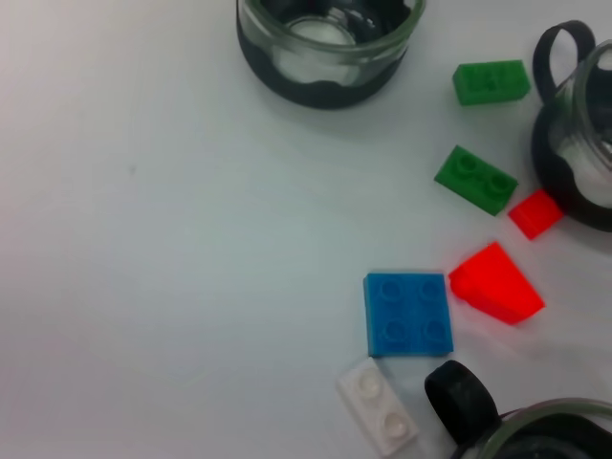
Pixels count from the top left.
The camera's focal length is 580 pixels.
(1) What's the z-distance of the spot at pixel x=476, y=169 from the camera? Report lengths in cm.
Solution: About 24.8 cm
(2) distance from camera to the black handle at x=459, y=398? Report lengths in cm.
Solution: About 19.5 cm
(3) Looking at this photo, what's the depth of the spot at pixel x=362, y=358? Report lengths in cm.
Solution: About 22.0 cm
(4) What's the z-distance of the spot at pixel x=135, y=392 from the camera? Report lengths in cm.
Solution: About 20.4 cm
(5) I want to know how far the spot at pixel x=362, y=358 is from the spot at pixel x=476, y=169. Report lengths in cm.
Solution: About 9.4 cm
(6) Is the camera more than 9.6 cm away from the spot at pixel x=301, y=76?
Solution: Yep
